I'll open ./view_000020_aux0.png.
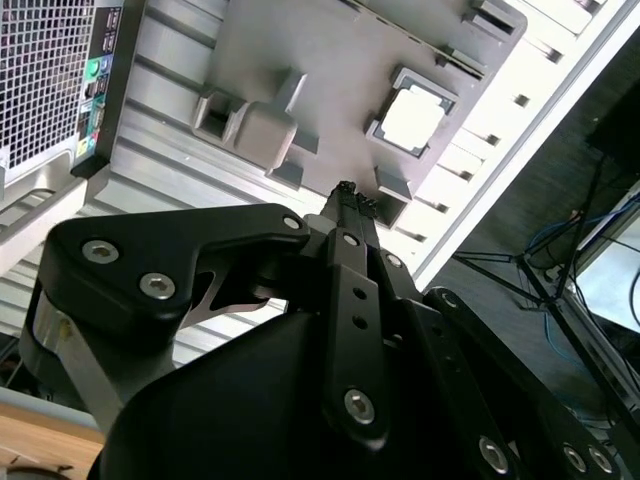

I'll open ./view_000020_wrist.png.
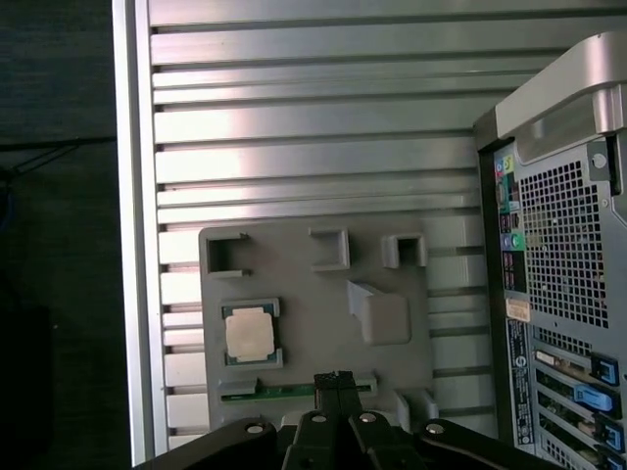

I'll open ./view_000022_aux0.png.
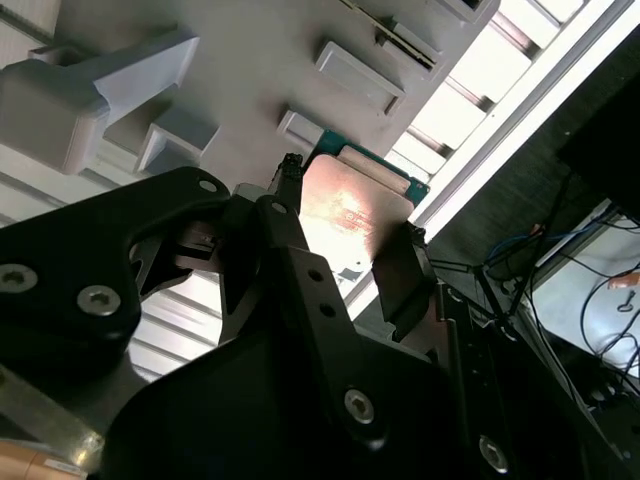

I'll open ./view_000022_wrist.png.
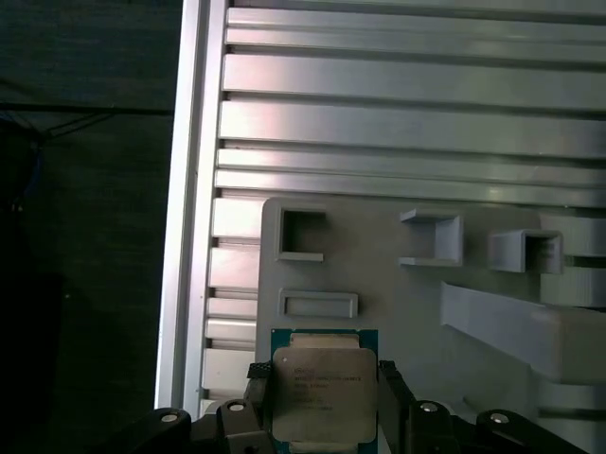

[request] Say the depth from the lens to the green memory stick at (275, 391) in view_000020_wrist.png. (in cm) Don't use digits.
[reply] Thirty-six centimetres.
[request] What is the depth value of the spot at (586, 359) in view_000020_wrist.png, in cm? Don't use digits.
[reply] Twenty-seven centimetres.
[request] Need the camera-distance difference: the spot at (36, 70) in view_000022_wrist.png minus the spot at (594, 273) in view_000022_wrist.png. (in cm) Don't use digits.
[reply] Ninety centimetres.
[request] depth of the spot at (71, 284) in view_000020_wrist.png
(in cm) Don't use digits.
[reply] One hundred twenty-one centimetres.
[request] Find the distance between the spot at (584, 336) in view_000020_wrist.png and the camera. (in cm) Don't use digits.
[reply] Twenty-six centimetres.
